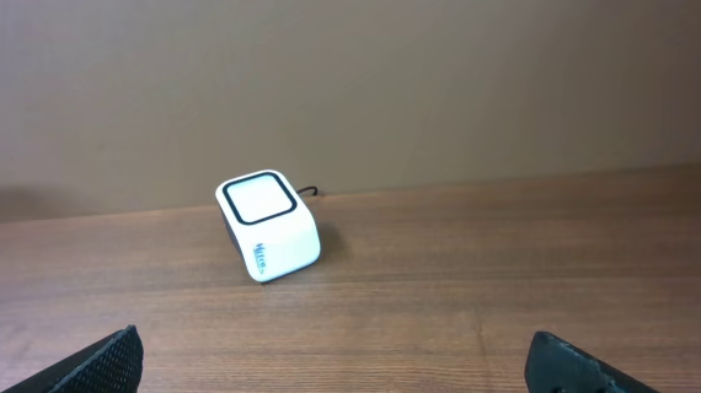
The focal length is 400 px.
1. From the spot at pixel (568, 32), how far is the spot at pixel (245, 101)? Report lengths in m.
0.447 meters.
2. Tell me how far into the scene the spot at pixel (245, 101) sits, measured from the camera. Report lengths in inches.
23.1 inches.
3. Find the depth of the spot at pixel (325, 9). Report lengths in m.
0.527 meters.
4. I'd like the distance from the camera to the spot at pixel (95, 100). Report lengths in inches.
23.4 inches.
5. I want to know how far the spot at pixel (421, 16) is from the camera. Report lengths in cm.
52.6 centimeters.
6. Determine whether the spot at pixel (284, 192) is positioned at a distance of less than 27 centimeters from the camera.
No.
